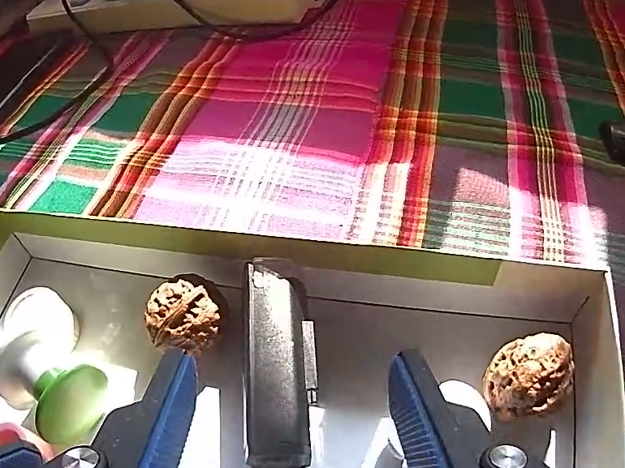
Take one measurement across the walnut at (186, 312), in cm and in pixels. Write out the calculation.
True size: about 2.8 cm
Edge pixels: (146, 304), (224, 321)
Size in pixels = sqrt((224 - 146)^2 + (321 - 304)^2) = 80 px
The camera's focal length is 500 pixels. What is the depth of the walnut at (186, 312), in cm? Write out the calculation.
Depth = focal length * true size / size in pixels = 500 * 2.8 / 80 = 17.5 cm
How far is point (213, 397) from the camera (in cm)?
16.5
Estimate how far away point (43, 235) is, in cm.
19.7
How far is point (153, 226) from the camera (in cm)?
17.3
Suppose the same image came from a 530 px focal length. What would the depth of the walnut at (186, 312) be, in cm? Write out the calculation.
Depth = focal length * true size / size in pixels = 530 * 2.8 / 80 = 18.6 cm
